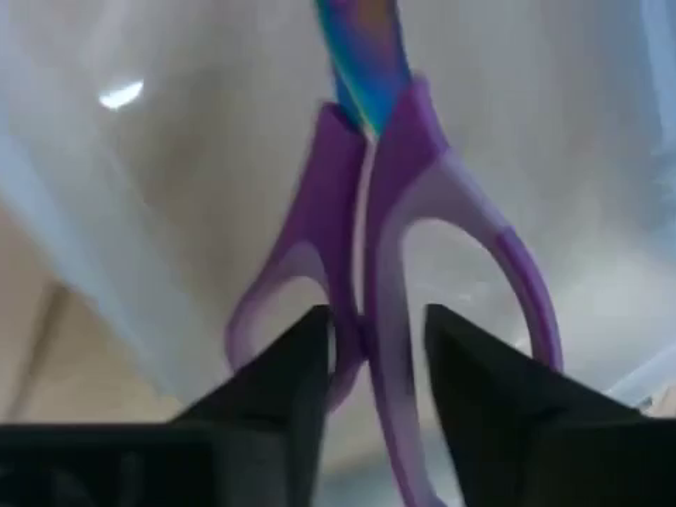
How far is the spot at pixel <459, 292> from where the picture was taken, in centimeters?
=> Looks like 14.5 cm.
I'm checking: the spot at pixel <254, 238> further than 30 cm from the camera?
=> No
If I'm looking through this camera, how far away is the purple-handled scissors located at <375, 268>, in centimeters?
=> It's roughly 10.2 cm from the lens.
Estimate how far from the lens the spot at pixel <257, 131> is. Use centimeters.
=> I'd say 11.9 cm.
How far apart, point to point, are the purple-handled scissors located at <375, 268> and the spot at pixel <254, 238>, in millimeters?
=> The distance is about 39 mm.
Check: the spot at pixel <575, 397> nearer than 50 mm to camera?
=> No
